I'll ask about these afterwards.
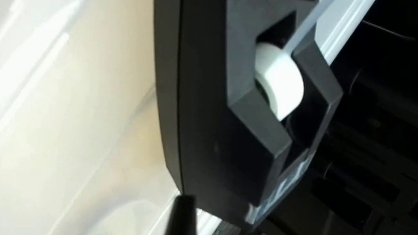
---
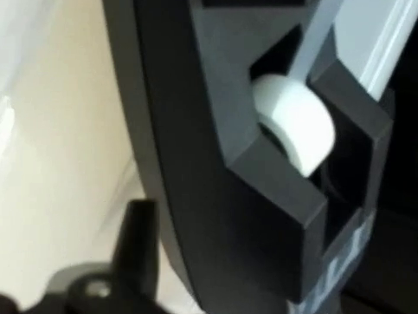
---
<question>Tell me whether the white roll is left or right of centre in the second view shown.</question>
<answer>right</answer>
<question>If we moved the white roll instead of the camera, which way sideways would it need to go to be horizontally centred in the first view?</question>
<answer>left</answer>
